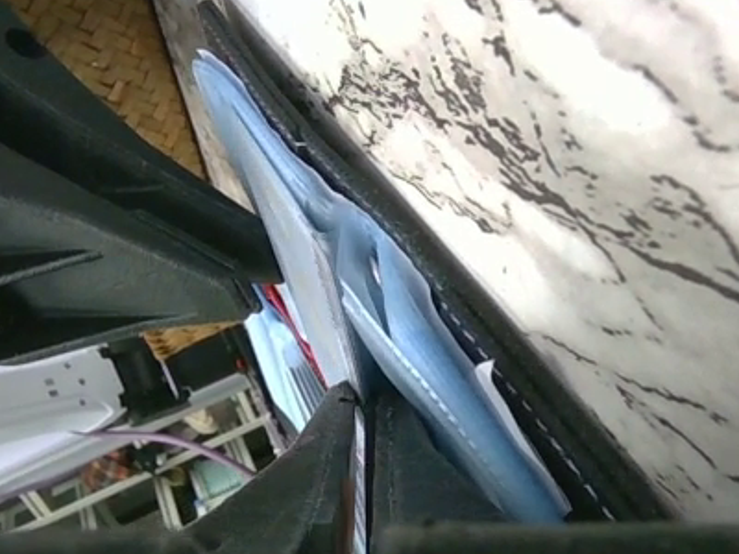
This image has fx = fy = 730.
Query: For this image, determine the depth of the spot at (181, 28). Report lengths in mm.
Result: Somewhere near 233 mm.
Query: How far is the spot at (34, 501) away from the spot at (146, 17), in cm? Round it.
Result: About 296 cm apart.
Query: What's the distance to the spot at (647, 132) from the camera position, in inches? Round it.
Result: The depth is 2 in.
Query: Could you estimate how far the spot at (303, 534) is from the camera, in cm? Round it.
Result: Approximately 8 cm.
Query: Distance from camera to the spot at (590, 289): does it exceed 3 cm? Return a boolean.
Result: true
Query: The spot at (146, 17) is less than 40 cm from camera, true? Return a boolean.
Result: true
